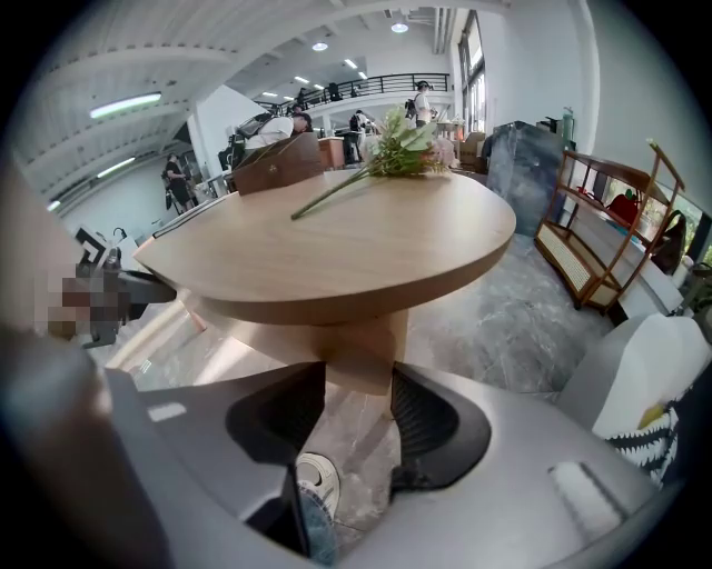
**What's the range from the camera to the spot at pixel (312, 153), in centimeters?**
The depth is 35.6cm.

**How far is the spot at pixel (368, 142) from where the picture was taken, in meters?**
That's 0.255m.

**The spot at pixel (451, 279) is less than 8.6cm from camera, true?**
Yes

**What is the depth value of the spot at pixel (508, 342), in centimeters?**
Close to 42.8cm.

